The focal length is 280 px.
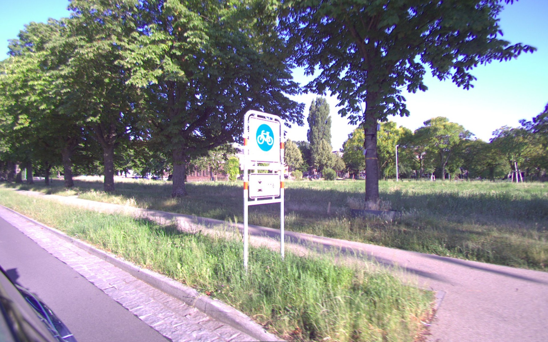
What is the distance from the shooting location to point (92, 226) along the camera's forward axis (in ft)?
25.2

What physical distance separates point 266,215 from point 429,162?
39316mm

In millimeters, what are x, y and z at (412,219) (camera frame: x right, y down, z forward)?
(3732, 1269, 7453)

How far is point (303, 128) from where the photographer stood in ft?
50.4

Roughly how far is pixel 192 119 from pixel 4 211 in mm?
10498

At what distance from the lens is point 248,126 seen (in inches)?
628

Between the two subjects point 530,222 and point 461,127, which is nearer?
point 530,222

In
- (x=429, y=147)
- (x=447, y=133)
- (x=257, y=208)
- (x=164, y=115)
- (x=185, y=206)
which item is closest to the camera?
(x=257, y=208)

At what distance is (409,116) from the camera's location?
8.20m

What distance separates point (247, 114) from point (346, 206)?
293 inches

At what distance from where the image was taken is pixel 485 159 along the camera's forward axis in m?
39.8

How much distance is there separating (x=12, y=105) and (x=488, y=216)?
75.5ft

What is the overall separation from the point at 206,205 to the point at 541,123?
37.0 m

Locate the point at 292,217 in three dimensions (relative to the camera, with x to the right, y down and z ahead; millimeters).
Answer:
(704, 1406, 8619)

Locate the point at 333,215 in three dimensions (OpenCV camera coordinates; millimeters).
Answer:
(2004, 1379, 8942)

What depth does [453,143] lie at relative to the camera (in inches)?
1300

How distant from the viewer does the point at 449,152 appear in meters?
34.9

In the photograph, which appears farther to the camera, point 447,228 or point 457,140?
point 457,140

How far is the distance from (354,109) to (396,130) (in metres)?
31.6

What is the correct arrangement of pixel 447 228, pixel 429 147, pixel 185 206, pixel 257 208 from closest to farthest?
pixel 447 228 < pixel 257 208 < pixel 185 206 < pixel 429 147

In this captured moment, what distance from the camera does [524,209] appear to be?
9.00 meters

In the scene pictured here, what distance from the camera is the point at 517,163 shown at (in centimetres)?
3607
